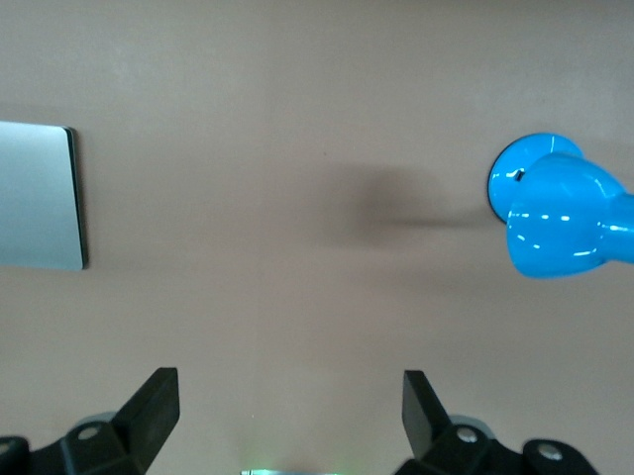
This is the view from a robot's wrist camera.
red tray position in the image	red tray not visible
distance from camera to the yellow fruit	no yellow fruit visible
depth reading for pixel (221, 52)	0.506m
measured depth of pixel (30, 308)	0.603m
